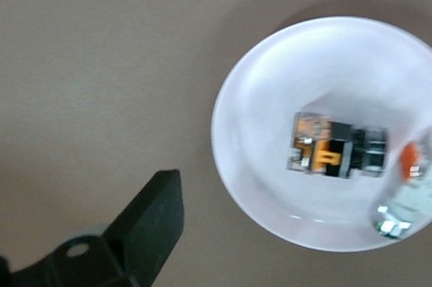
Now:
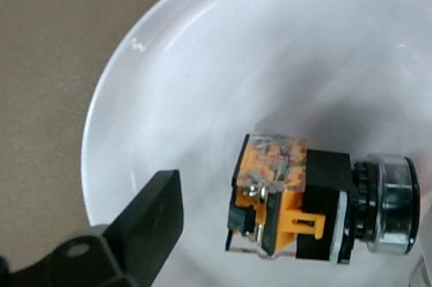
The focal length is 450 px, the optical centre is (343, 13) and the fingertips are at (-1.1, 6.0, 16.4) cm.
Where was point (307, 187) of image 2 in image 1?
[331, 139]
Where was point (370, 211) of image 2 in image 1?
[361, 153]
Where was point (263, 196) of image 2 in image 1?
[308, 142]
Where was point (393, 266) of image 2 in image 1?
[372, 182]
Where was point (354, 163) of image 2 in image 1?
[354, 130]
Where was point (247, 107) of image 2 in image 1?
[298, 97]
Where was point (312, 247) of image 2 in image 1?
[330, 169]
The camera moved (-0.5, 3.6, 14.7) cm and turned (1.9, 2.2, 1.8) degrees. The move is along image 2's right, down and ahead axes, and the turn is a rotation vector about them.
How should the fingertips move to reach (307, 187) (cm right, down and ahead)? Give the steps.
Same point in image 1: (331, 139)
Lens distortion: small
With the camera's turn undone = (331, 139) rotated by (-1.9, -2.2, -1.8) degrees = (318, 156)
Disparity in y = 156 − 187 = -31 px
Pixels from centre = 156 − 13 = 143 px
Depth = (focal length × move down − pixels from centre × move ahead) / disparity = (450 × 3.6 − 143 × 14.7) / (-31) = (1620 − 2102.1) / (-31) = -482.1 / (-31) = 15.6 cm
Right of the camera = (x − centre x) × depth / focal length = (307 − 343) × 15.6 / 450 = -1.2 cm
Down from the camera = (y − centre y) × depth / focal length = (187 − 13) × 15.6 / 450 = 6.0 cm
From the fingertips = (right, down, depth) − fingertips = (-1.2, 6.0, 15.6) − (-1.1, 6.0, 16.4) = (-0.1, 0.0, -0.8) cm
Between the fingers? yes
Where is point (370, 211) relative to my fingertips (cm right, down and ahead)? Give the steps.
Same point in image 1: (361, 153)
Lens distortion: small
With the camera's turn undone = (361, 153) rotated by (-1.9, -2.2, -1.8) degrees = (348, 169)
Disparity in y = 169 − 211 = -42 px
Pixels from centre = 169 − 13 = 156 px
Depth = (focal length × move down − pixels from centre × move ahead) / disparity = (450 × 3.6 − 156 × 14.7) / (-42) = (1620 − 2293.2) / (-42) = -673.2 / (-42) = 16.0 cm
Right of the camera = (x − centre x) × depth / focal length = (370 − 343) × 16.0 / 450 = 1.0 cm
Down from the camera = (y − centre y) × depth / focal length = (211 − 13) × 16.0 / 450 = 7.0 cm
From the fingertips = (right, down, depth) − fingertips = (1.0, 7.0, 16.0) − (-1.1, 6.0, 16.4) = (2.1, 1.0, -0.4) cm
Between the fingers? maybe
